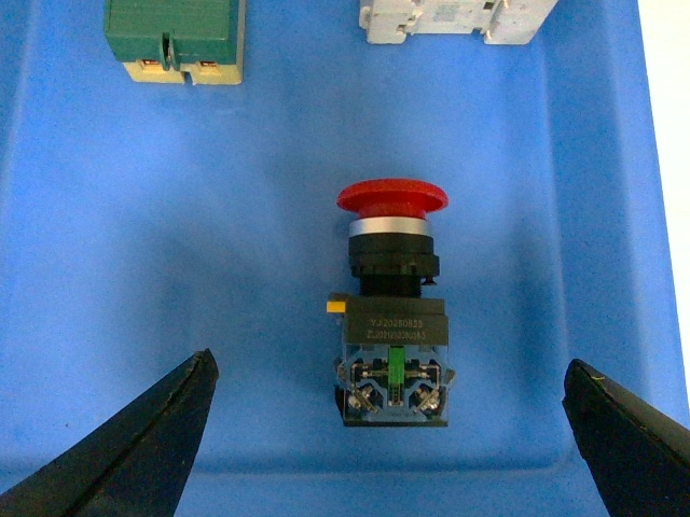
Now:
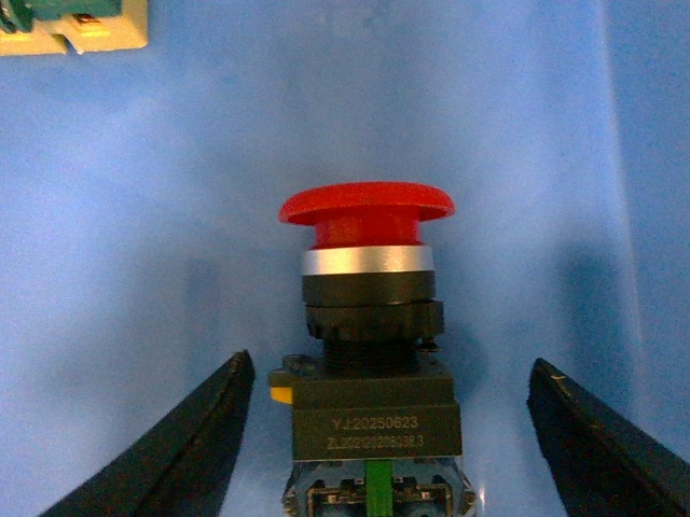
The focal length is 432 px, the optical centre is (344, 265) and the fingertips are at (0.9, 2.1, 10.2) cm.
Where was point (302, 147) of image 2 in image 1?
[341, 158]
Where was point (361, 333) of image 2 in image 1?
[389, 269]
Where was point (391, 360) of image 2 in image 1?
[406, 288]
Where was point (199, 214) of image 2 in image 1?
[268, 199]
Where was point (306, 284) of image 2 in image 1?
[352, 242]
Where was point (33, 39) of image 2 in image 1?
[167, 73]
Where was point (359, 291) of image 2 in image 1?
[388, 243]
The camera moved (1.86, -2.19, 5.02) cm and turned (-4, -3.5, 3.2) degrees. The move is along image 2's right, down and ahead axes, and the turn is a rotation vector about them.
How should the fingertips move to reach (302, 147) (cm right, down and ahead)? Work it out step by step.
Same point in image 1: (341, 158)
Lens distortion: small
Without the rotation = (341, 158) rotated by (4, 3.5, -3.2) degrees = (361, 125)
Parallax in x = 361 − 302 = 59 px
Pixels from centre = 361 − 344 = 17 px
Depth = (focal length × move right − pixels from centre × move ahead) / parallax = (432 × 1.86 − 17 × 5.02) / 59 = (803.52 − 85.34) / 59 = 718.18 / 59 = 12.2 cm
Right of the camera = (x − centre x) × depth / focal length = (302 − 344) × 12.2 / 432 = -1.2 cm
Down from the camera = (y − centre y) × depth / focal length = (147 − 265) × 12.2 / 432 = -3.3 cm
Offset = (right, down, depth) − fingertips = (-1.2, -3.3, 12.2) − (0.9, 2.1, 10.2) = (-2.1, -5.4, 2.0) cm
Between the fingers? no
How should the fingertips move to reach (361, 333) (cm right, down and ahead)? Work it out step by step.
Same point in image 1: (389, 269)
Lens distortion: small
Without the rotation = (389, 269) rotated by (4, 3.5, -3.2) degrees = (415, 235)
Parallax in y = 235 − 333 = -98 px
Pixels from centre = 235 − 265 = -30 px
Depth = (focal length × move down − pixels from centre × move ahead) / parallax = (432 × (-2.19) − (-30) × 5.02) / (-98) = (-946.08 − (-150.6)) / (-98) = -795.48 / (-98) = 8.1 cm
Right of the camera = (x − centre x) × depth / focal length = (361 − 344) × 8.1 / 432 = 0.3 cm
Down from the camera = (y − centre y) × depth / focal length = (333 − 265) × 8.1 / 432 = 1.3 cm
Offset = (right, down, depth) − fingertips = (0.3, 1.3, 8.1) − (0.9, 2.1, 10.2) = (-0.6, -0.8, -2.1) cm
Between the fingers? maybe
